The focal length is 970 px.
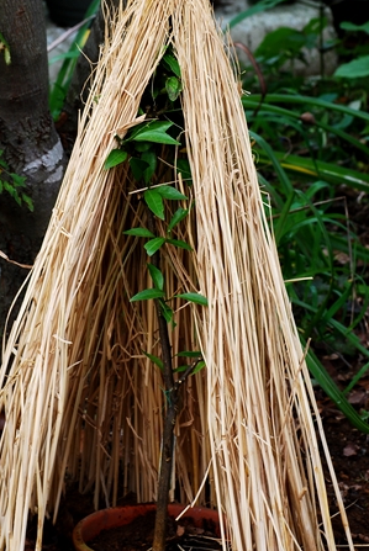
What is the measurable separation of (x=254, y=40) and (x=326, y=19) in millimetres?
351

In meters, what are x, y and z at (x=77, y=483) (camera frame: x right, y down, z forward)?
(-0.23, 0.43, 2.07)

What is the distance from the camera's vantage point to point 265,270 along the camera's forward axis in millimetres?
1706

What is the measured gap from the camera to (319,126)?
301 cm

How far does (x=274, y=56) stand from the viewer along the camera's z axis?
12.3 feet

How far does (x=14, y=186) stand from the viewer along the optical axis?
2.00 meters

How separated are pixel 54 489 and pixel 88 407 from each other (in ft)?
0.57

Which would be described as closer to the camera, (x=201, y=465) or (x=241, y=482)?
(x=241, y=482)

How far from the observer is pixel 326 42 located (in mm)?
3985

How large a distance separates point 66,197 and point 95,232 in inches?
3.2

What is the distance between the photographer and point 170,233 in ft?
5.89

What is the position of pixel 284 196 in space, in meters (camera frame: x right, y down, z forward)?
(0.28, -0.22, 2.75)

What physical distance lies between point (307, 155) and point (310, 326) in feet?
4.06

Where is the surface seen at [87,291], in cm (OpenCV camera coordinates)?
(-18, 3, 180)

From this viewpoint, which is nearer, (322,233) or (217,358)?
(217,358)

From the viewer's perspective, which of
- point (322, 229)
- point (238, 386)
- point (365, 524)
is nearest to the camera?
point (238, 386)

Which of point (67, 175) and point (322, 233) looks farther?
point (322, 233)

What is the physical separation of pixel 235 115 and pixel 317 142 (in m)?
1.80

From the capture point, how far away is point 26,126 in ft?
6.55

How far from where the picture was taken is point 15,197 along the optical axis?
196cm

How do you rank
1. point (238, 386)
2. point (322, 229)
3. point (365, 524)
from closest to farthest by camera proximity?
point (238, 386), point (365, 524), point (322, 229)

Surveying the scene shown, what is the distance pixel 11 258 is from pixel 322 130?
1.50m

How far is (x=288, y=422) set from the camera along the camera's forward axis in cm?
168
